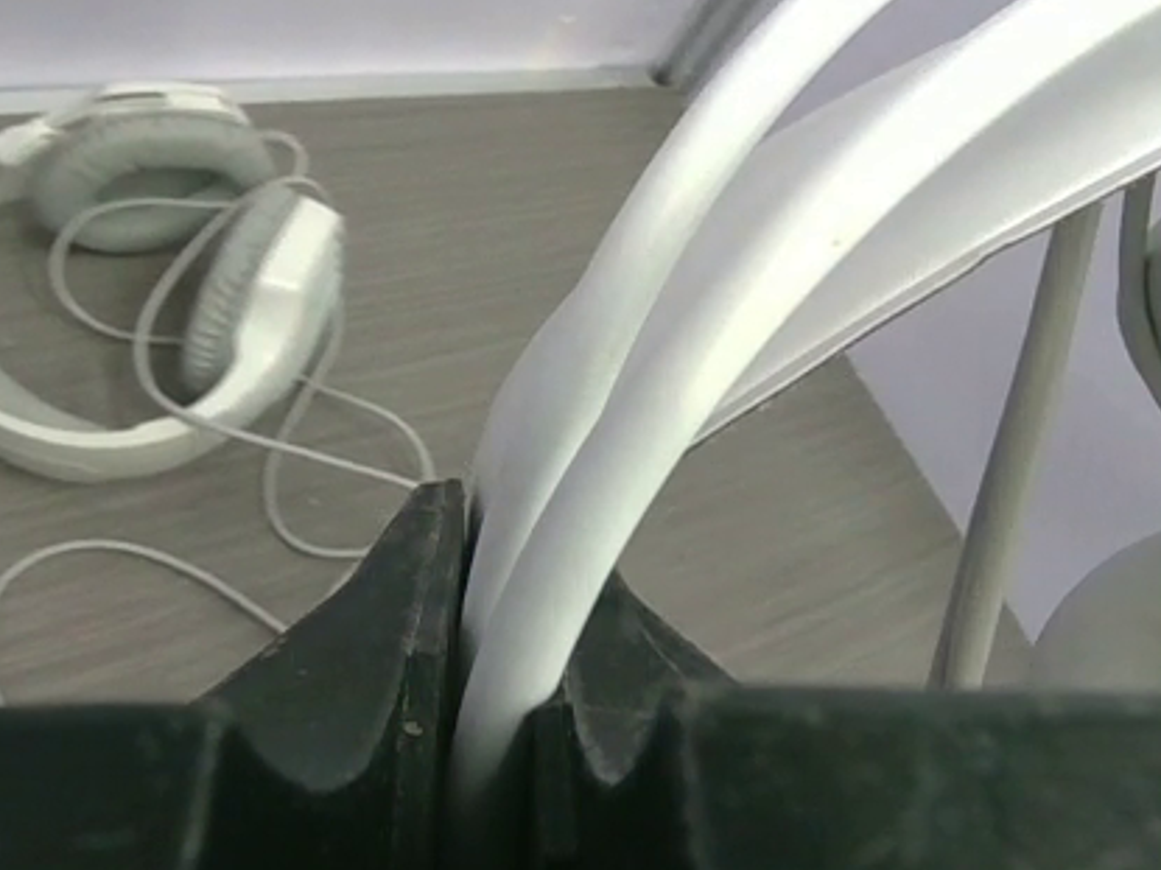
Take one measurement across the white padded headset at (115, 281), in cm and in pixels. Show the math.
Real size ~ 17.8 cm
Edges: (11, 130), (223, 436)
Size in the image = sqrt((223 - 11)**2 + (436 - 130)**2) = 372 px
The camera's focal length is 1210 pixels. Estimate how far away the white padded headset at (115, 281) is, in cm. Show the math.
Distance = focal length * real size / size in the image = 1210 * 17.8 / 372 = 57.9 cm
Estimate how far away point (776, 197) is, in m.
0.090
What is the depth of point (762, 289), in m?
0.085
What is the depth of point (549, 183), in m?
0.823
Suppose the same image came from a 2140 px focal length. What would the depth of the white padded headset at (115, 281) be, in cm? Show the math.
Distance = focal length * real size / size in the image = 2140 * 17.8 / 372 = 102.4 cm
